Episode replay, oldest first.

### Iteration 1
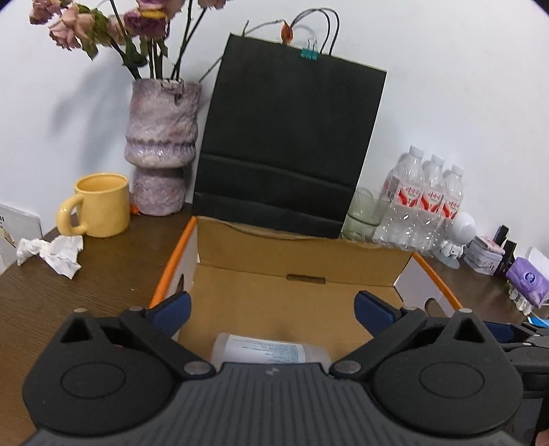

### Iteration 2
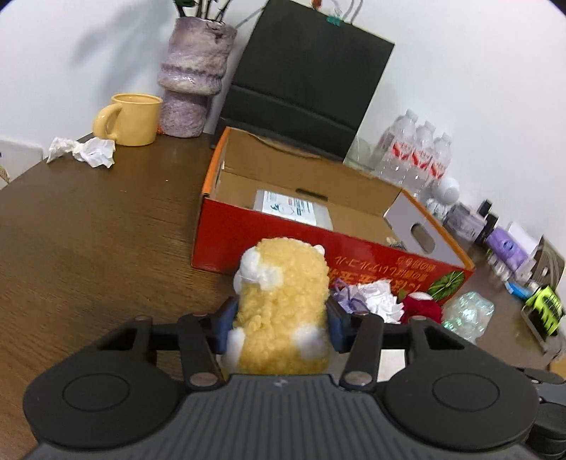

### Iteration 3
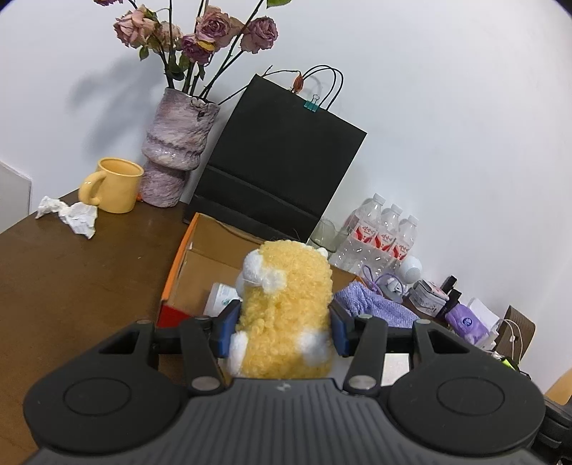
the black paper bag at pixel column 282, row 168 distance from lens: 50.7 centimeters
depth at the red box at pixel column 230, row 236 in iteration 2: 19.8 centimeters
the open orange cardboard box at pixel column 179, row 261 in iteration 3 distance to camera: 27.8 centimeters
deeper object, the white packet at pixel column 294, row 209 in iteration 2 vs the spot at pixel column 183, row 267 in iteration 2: The white packet at pixel column 294, row 209 in iteration 2
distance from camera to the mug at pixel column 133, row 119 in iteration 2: 34.2 centimeters
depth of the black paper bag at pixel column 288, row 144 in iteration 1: 37.4 centimeters
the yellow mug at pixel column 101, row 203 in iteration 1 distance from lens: 31.1 centimeters
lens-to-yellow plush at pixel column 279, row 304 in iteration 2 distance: 12.2 centimeters
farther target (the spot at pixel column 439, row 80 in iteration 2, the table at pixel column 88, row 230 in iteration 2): The spot at pixel column 439, row 80 in iteration 2
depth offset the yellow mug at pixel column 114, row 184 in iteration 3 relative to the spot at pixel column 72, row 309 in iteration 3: 16.9 centimeters
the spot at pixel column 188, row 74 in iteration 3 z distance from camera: 39.4 centimeters
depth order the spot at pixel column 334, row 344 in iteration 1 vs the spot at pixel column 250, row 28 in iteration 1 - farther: The spot at pixel column 250, row 28 in iteration 1
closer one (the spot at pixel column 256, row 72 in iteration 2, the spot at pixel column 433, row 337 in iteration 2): The spot at pixel column 433, row 337 in iteration 2
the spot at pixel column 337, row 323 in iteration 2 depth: 10.8 centimeters
